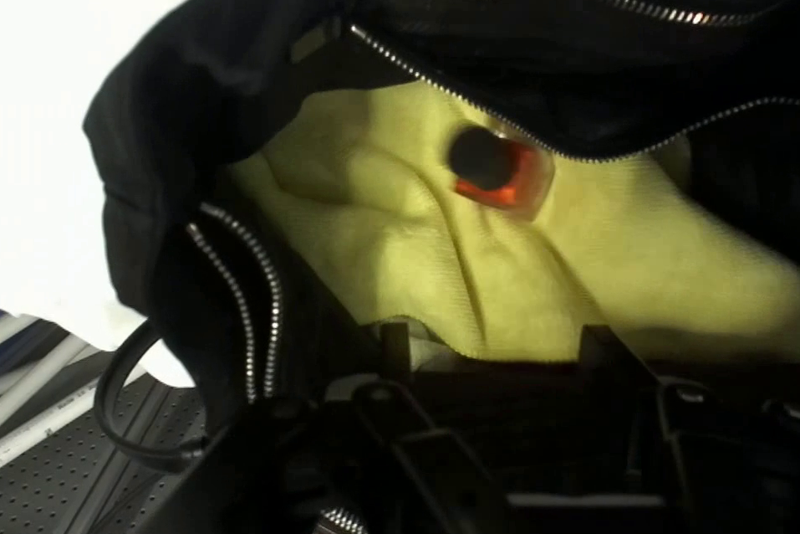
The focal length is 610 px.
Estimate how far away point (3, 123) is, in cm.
35.9
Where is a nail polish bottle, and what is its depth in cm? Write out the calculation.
Pixel: (502, 168)
Opposite edges: (449, 149), (547, 190)
Size in the image = sqrt((547 - 449)^2 + (190 - 149)^2) = 106 px
True size ≈ 4.2 cm
Depth = focal length * true size / size in the image = 610 * 4.2 / 106 = 24.2 cm
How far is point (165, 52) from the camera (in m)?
0.134
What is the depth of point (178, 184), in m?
0.148
